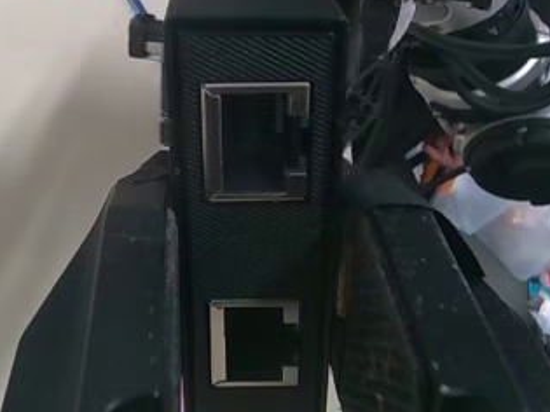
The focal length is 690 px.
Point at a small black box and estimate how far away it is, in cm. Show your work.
Pixel: (255, 27)
Opposite edges: (175, 182), (336, 182)
Size in the image = 336 - 175 = 161 px
True size ≈ 1.9 cm
Distance = focal length · true size / size in the image = 690 · 1.9 / 161 = 8.1 cm
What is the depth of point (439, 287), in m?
0.066
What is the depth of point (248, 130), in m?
0.083
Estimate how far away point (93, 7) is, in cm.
44.7
